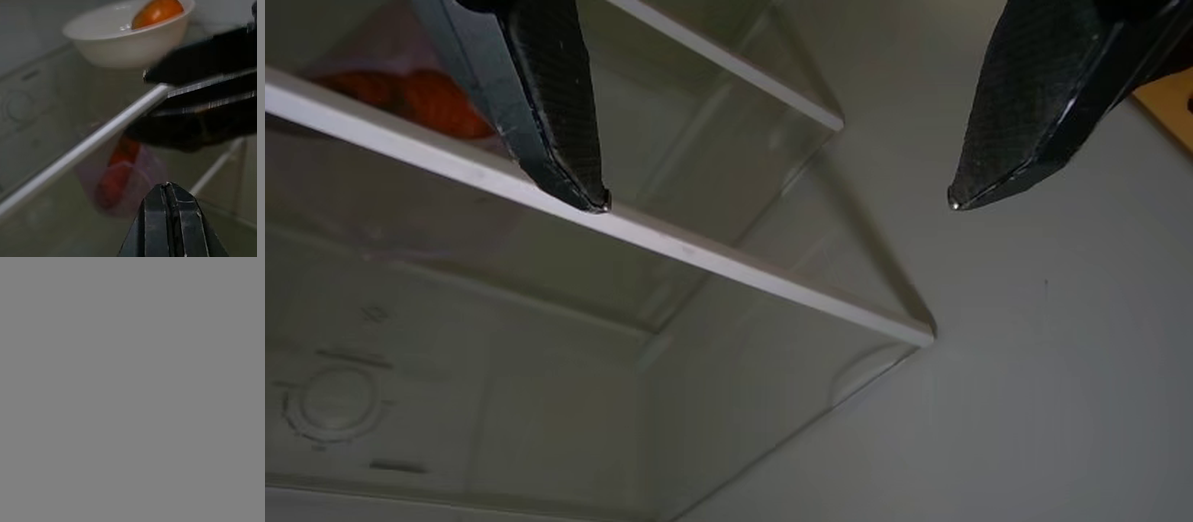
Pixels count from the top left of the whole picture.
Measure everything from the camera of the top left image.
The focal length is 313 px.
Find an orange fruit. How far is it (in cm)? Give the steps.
Pixel: (157, 9)
Edges: (132, 22), (178, 1)
Size in pixels = sqrt((178 - 132)^2 + (22 - 1)^2) = 51 px
True size ≈ 6.3 cm
Depth = focal length * true size / size in pixels = 313 * 6.3 / 51 = 38.7 cm
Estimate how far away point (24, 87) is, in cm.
50.4
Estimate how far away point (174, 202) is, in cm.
8.9
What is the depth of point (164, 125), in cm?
15.1
